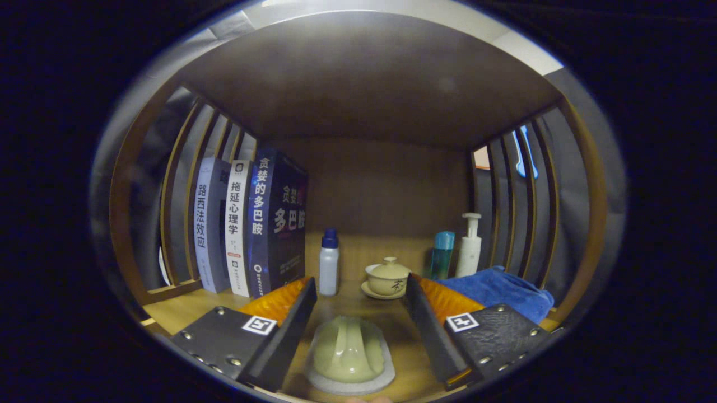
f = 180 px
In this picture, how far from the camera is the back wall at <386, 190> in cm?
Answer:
The back wall at <386, 190> is at a depth of 39 centimeters.
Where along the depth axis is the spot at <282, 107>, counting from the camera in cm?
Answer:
Relative to the camera, the spot at <282, 107> sits at a depth of 25 centimeters.
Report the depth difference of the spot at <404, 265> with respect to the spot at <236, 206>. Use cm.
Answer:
How much farther the spot at <404, 265> is than the spot at <236, 206> from the camera: 16 centimeters.
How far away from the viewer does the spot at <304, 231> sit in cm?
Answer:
Seen from the camera, the spot at <304, 231> lies at a depth of 37 centimeters.
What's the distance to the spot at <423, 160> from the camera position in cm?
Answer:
The depth at the spot at <423, 160> is 39 centimeters.
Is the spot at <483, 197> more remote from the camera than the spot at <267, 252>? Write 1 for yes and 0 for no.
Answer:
1
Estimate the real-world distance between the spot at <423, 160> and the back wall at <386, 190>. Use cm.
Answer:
The spot at <423, 160> and the back wall at <386, 190> sit about 12 centimeters from each other.
